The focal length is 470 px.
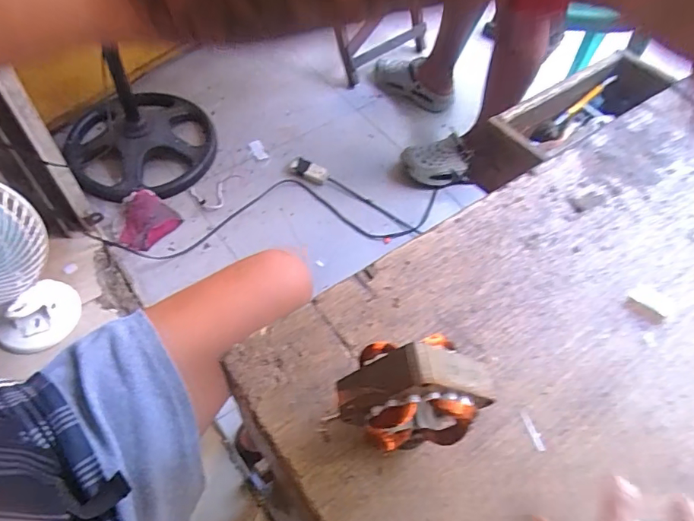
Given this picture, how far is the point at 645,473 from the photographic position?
347 millimetres

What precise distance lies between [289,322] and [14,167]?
0.772m

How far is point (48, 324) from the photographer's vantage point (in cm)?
86.6

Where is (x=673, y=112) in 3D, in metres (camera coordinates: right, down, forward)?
(0.372, -0.168, 0.576)

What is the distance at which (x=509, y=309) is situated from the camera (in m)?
0.411

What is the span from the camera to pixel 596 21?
3.941 ft

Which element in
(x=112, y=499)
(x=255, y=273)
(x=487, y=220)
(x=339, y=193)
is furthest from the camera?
(x=339, y=193)

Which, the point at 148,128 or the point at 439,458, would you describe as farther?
the point at 148,128

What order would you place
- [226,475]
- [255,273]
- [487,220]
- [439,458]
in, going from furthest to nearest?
[226,475] > [255,273] > [487,220] > [439,458]

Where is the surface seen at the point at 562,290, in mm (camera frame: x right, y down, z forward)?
(187, 27, 426)

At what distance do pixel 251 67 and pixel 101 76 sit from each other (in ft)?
1.498

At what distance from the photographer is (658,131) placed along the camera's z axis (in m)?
0.555

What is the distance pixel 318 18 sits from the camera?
0.773 feet

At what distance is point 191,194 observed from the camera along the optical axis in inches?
51.03

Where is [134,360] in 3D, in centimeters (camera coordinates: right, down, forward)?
(-21.7, 10.2, 45.8)

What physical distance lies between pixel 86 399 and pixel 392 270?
1.044ft

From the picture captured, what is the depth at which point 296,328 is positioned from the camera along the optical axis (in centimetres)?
37.8

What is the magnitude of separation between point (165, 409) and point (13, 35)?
362mm

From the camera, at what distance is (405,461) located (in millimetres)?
333

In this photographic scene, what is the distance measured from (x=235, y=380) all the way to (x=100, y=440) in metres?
0.177

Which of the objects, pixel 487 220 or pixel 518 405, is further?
pixel 487 220

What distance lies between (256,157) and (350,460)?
120.0 cm

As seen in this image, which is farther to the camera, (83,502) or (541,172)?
(541,172)
